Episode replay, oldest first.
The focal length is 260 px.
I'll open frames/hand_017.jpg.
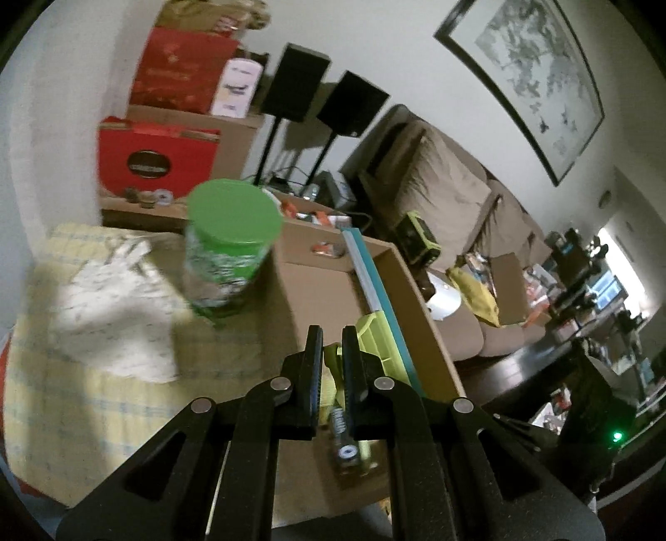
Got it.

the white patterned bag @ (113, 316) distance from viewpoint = 213 millimetres
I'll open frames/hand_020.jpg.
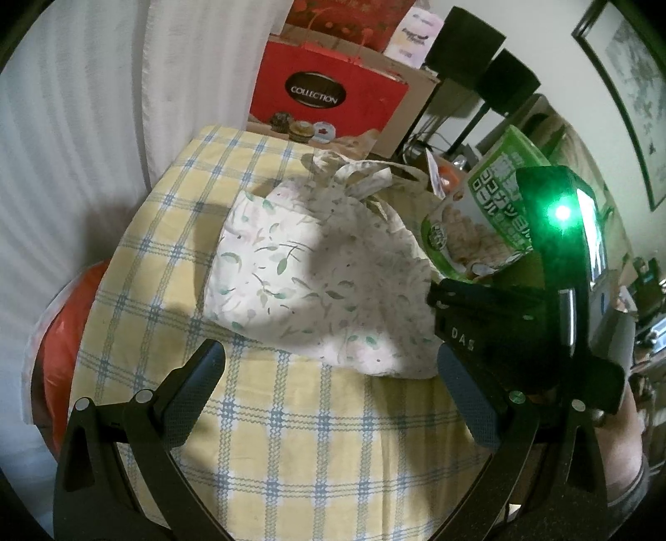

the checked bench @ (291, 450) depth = 123 millimetres
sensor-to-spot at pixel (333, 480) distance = 119 millimetres
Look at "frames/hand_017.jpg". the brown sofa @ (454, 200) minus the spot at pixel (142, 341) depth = 764 millimetres
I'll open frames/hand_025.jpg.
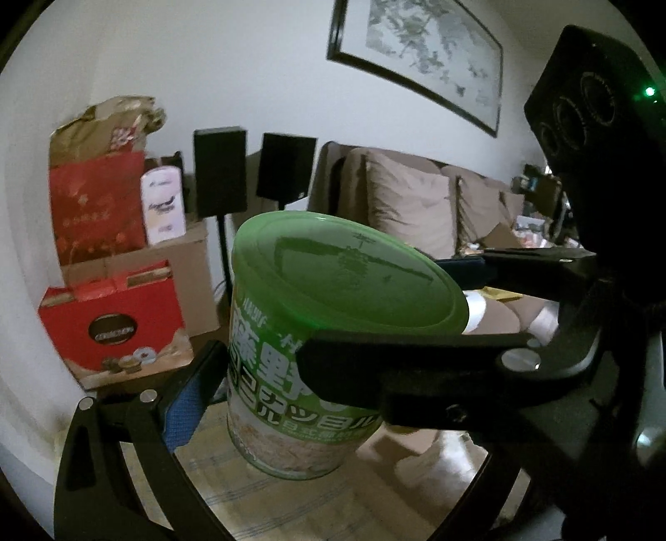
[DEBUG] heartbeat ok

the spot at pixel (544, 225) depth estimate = 1433 millimetres
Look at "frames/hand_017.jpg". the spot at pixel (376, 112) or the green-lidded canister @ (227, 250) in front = The green-lidded canister @ (227, 250)
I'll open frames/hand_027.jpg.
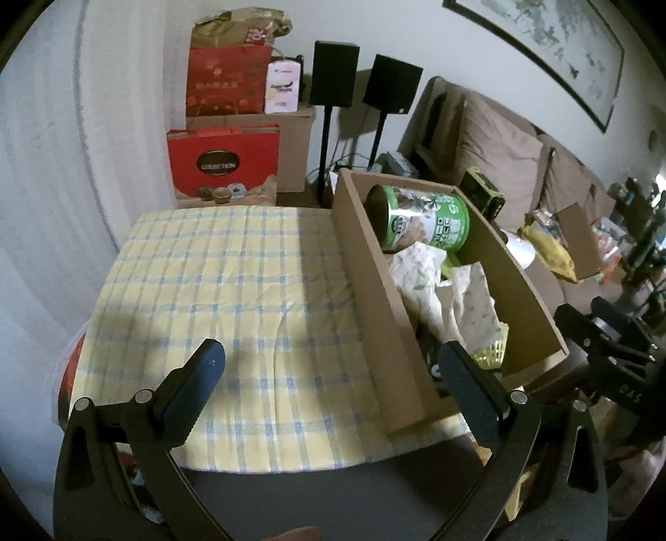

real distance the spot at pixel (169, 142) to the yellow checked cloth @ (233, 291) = 487 millimetres
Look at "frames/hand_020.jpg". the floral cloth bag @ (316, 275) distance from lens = 169 millimetres
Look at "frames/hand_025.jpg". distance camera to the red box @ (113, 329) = 355 millimetres
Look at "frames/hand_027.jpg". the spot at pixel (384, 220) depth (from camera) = 338 millimetres
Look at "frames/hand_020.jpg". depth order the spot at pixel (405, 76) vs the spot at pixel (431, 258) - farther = The spot at pixel (405, 76)
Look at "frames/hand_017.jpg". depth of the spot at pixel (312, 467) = 166 millimetres
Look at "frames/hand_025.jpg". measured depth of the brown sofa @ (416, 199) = 954 millimetres
